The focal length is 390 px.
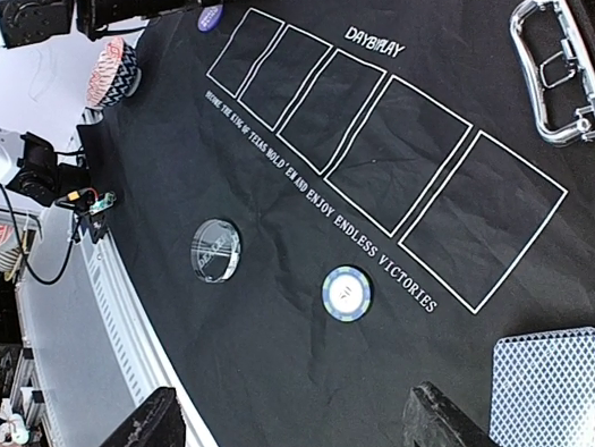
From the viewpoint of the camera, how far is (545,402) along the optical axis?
0.162 meters

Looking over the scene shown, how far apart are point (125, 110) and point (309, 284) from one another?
1.423 feet

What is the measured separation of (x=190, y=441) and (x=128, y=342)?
15.7cm

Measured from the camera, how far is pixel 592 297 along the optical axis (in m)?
0.176

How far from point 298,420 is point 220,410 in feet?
0.298

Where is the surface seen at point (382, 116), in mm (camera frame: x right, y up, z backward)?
(64, 79, -276)

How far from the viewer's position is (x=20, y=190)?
0.449 meters

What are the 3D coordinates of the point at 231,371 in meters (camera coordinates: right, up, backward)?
(-0.059, -0.134, -0.330)

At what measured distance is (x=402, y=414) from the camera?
9.21 inches

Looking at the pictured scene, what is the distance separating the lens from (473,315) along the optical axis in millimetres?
220

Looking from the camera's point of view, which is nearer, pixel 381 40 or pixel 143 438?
pixel 143 438

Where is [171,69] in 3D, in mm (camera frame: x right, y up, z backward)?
(-171, 208, -478)

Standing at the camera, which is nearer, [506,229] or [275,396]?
[506,229]

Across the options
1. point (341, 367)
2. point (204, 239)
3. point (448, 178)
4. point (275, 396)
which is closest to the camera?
point (448, 178)

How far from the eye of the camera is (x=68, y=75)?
608mm

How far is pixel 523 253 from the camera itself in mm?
206

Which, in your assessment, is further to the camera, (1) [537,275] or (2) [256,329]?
(2) [256,329]

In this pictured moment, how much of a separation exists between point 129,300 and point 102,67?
35.6 cm

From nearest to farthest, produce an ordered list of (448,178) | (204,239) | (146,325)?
(448,178)
(204,239)
(146,325)

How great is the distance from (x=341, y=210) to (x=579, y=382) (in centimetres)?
19.9

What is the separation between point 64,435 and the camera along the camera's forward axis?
56.0cm

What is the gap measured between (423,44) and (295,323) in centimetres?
23.8

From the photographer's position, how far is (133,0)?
310 mm
